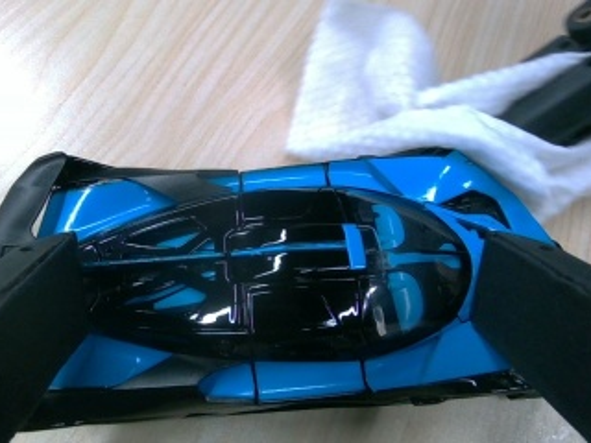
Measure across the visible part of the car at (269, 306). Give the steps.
Real size ≈ 5.4 cm
Opposite edges: (261, 170), (276, 408)
Apparent size = √((276 - 261)² + (408 - 170)²) = 238 px
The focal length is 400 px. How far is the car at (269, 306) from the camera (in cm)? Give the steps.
Depth = focal length · real size / apparent size = 400 · 5.4 / 238 = 9.1 cm
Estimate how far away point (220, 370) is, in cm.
8.3
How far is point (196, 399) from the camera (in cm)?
8.3
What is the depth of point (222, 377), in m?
0.082
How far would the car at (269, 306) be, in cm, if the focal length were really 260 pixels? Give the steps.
Depth = focal length · real size / apparent size = 260 · 5.4 / 238 = 5.9 cm
